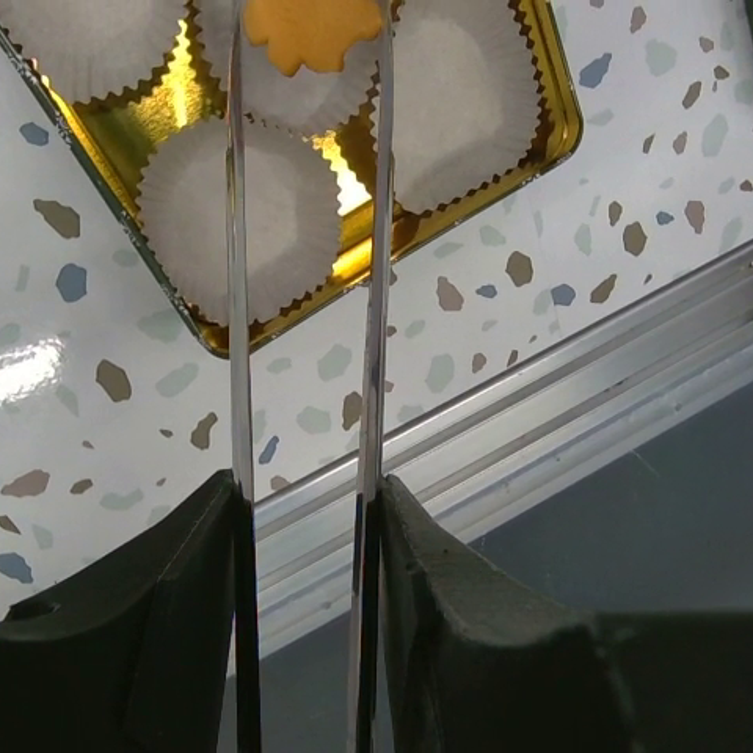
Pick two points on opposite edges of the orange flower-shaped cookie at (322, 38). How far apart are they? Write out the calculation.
Actual size ≈ 4.7 cm
Endpoints: (248, 38), (374, 38)
Size in pixels = 374 − 248 = 126 px
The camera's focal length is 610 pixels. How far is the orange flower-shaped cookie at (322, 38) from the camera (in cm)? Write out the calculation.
Distance = focal length × actual size ÷ size in pixels = 610 × 4.7 ÷ 126 = 22.8 cm
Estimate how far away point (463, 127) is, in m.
0.259
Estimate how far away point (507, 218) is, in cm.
29.8
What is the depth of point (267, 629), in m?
0.336
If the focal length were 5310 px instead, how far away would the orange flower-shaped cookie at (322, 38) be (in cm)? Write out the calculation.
Distance = focal length × actual size ÷ size in pixels = 5310 × 4.7 ÷ 126 = 198.1 cm
